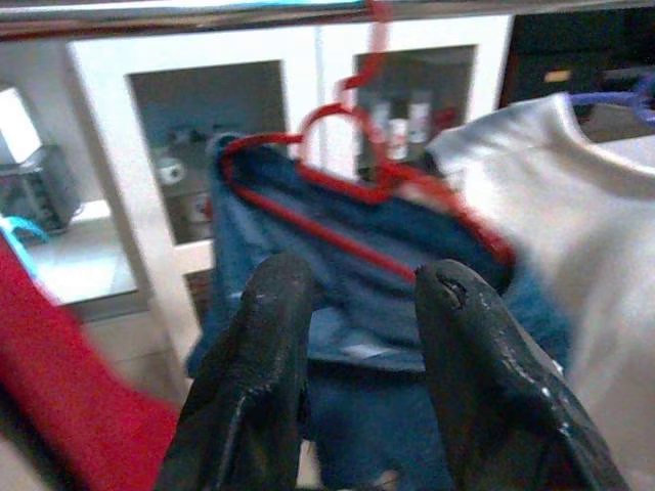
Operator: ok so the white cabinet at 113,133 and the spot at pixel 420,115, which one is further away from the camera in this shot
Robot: spot at pixel 420,115
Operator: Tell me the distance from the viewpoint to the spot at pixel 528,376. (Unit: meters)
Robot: 0.061
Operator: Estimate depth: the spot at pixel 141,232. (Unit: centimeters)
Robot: 72.0
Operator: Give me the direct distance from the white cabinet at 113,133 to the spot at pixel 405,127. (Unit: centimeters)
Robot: 53.1
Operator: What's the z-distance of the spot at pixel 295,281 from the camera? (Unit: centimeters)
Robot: 8.2
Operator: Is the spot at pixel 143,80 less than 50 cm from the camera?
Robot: nope
